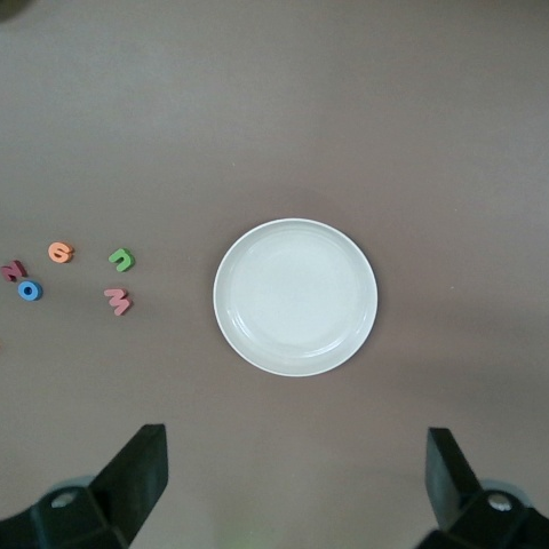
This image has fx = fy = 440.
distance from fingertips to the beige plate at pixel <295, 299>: 15.7 inches
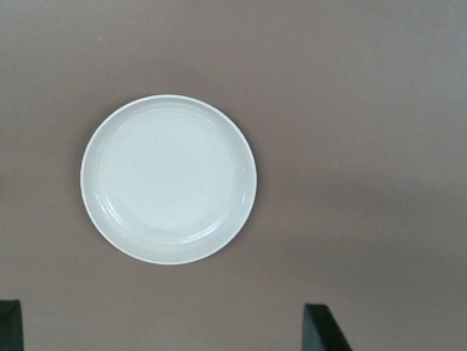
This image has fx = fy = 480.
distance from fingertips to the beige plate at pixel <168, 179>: 15.7 inches
